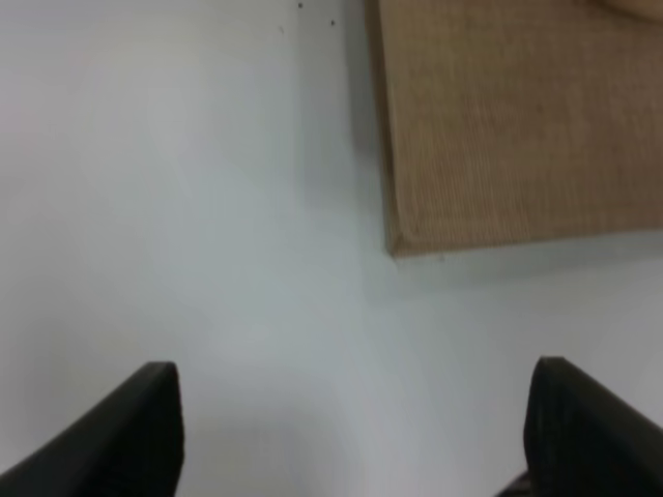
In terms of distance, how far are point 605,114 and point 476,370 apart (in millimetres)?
161

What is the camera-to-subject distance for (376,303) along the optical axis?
0.38 metres

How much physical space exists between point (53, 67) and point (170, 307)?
0.579 feet

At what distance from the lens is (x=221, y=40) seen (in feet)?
1.34

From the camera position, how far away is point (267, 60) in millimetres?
406

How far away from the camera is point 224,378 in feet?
1.25

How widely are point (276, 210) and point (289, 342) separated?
3.21 inches

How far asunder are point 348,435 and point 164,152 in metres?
0.21

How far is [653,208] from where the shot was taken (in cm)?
33.6

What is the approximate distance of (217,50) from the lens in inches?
16.11

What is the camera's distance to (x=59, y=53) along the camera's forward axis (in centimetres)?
41.6

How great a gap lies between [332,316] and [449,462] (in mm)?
108

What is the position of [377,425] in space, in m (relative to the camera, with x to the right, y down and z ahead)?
(0.027, 0.106, 0.372)

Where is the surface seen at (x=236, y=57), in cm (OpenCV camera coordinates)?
(-6.1, -12.1, 40.8)

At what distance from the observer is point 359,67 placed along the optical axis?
1.318 feet

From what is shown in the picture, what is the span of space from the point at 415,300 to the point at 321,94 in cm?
14.3

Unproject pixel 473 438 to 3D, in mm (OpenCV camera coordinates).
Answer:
(83, 112, 367)

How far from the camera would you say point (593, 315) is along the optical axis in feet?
1.22
